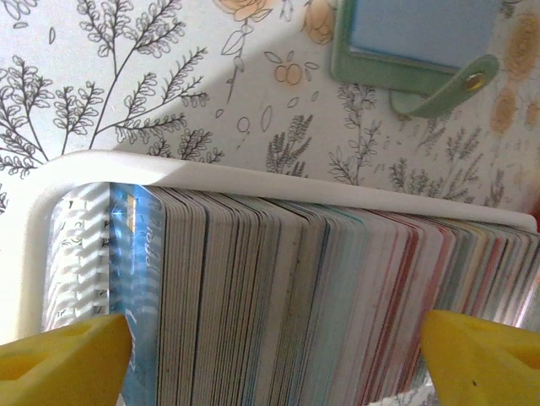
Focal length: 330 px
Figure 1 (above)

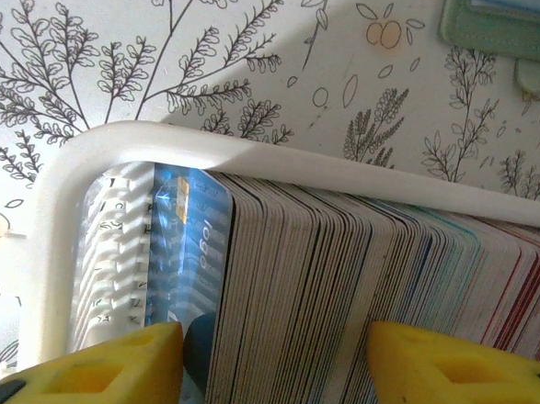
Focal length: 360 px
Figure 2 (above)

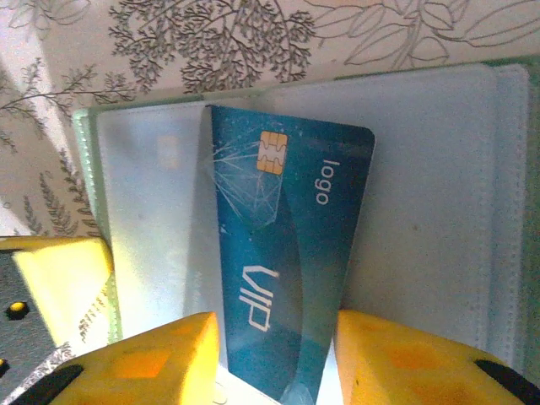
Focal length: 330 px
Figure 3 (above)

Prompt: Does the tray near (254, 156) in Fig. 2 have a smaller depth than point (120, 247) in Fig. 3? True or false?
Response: True

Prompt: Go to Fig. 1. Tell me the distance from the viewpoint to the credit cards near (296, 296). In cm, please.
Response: 10.7cm

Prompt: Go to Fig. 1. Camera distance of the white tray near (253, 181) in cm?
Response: 10.6cm

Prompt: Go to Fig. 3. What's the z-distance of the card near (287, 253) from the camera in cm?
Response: 9.5cm

